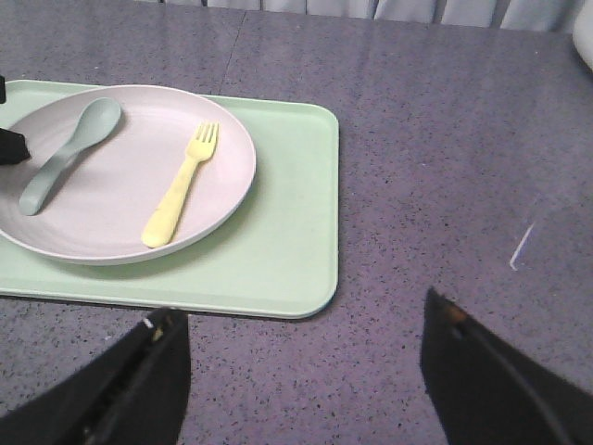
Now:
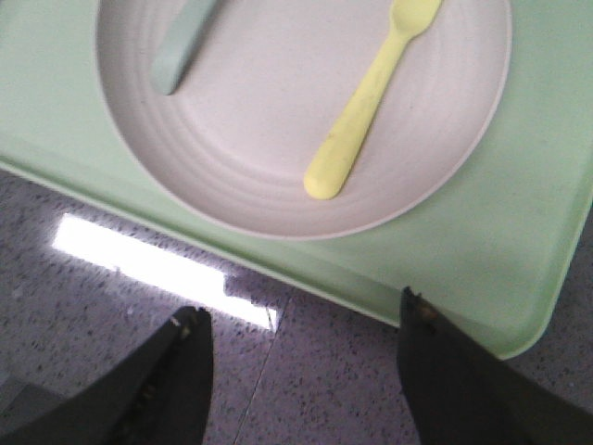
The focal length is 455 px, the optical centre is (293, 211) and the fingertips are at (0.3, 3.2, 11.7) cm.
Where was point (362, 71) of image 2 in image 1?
[172, 178]
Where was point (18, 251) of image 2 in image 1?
out of view
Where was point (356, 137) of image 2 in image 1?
[175, 207]
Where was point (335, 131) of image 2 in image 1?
[160, 206]
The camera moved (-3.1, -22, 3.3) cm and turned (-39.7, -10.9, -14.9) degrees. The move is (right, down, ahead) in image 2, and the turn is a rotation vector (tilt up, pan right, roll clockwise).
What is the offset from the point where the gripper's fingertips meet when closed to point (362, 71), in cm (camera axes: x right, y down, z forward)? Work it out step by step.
Match in image 1: (172, 178)
Lens distortion: small
Corrected for the turn = (172, 178) rotated by (39.7, 10.9, 14.9) degrees = (304, -248)
Disparity in y = -248 - 71 = -319 px
Pixels from centre = -248 - 211 = -459 px
Depth = (focal length * move down - pixels from centre * move ahead) / disparity = (455 * (-22) - (-459) * 3.3) / (-319) = (-10010 - (-1514.7)) / (-319) = -8495.3 / (-319) = 26.6 cm
Right of the camera = (x - centre x) * depth / focal length = (362 - 293) * 26.6 / 455 = 4.0 cm
Down from the camera = (y - centre y) * depth / focal length = (71 - 211) * 26.6 / 455 = -8.2 cm
From the fingertips = (right, down, depth) - fingertips = (4.0, -8.2, 26.6) - (0.3, 3.2, 11.7) = (3.7, -11.4, 14.9) cm
Would the fingertips close on that exact spot? no
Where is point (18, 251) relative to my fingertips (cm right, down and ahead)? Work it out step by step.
Match in image 1: out of view, so can't triangulate
Depth ~ 27.3 cm
Right of the camera ~ -16.3 cm
Down from the camera ~ 2.4 cm
From the fingertips = (right, down, depth) - fingertips = (-16.3, 2.4, 27.3) - (0.3, 3.2, 11.7) = (-16.6, -0.8, 15.6) cm
Would the fingertips close on that exact spot? no
